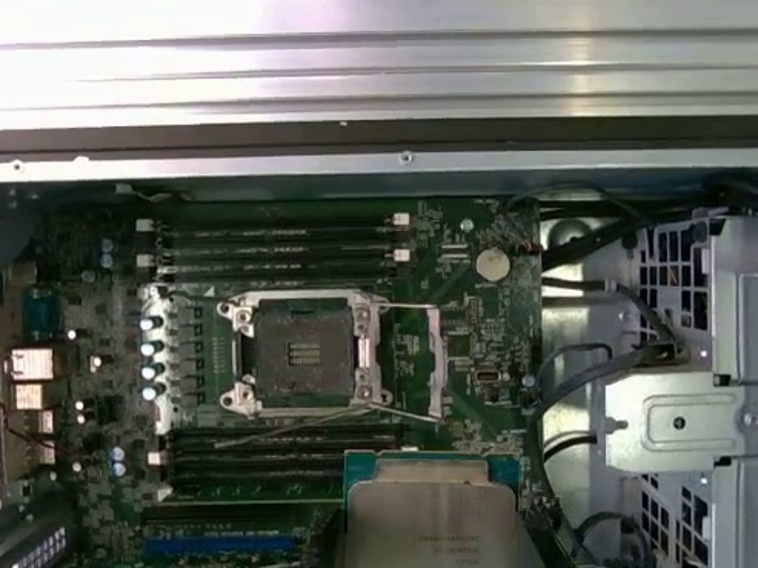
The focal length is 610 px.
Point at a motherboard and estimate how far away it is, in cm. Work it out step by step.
Location: (248, 344)
Edge pixels: (48, 408), (526, 405)
Apparent size = √((526 − 48)² + (408 − 405)²) = 478 px
Physical size ≈ 28.1 cm
Depth = focal length × physical size / apparent size = 610 × 28.1 / 478 = 35.9 cm
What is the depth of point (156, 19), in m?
0.381
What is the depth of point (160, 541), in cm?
36.7
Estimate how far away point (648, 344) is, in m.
0.312
